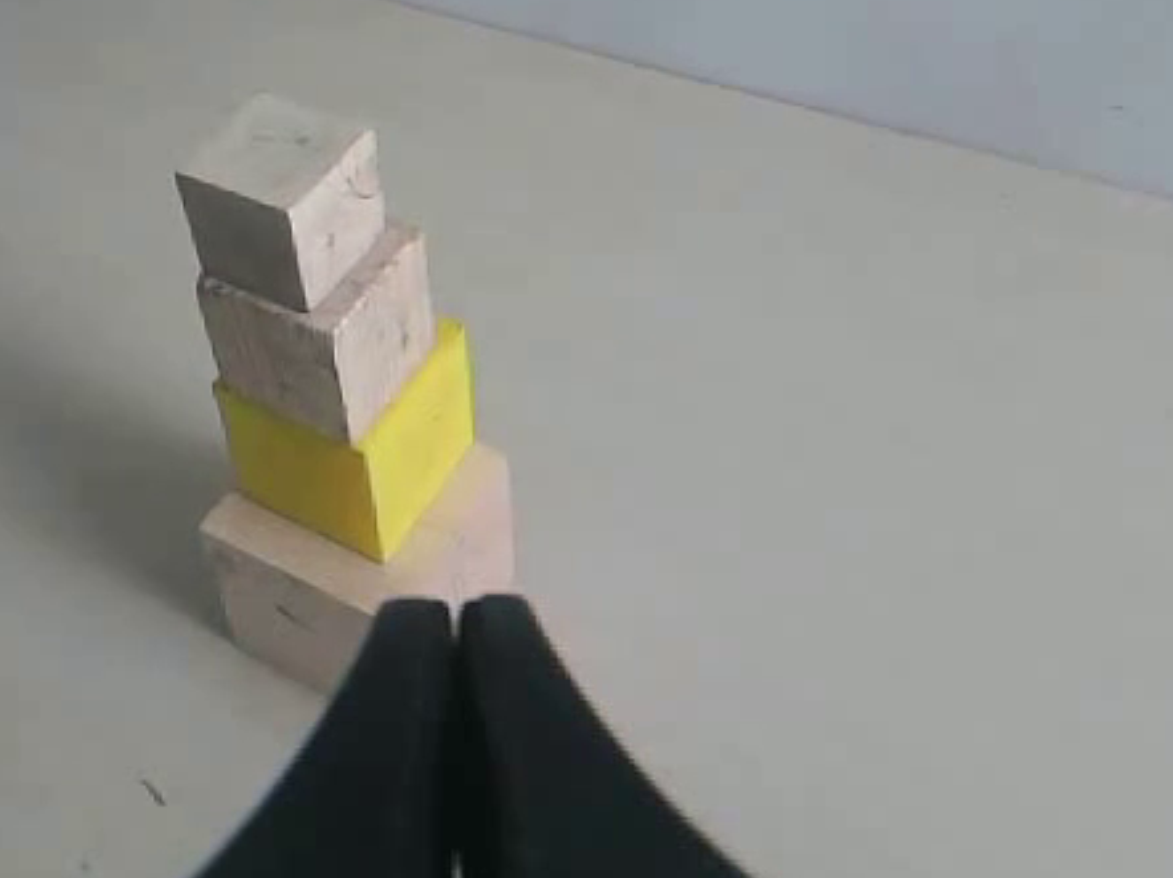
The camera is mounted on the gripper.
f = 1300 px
| the small wood cube at (x=279, y=194) - width | 5.7 centimeters |
| shallower of the small wood cube at (x=279, y=194) and the yellow cube at (x=370, y=489) | the small wood cube |
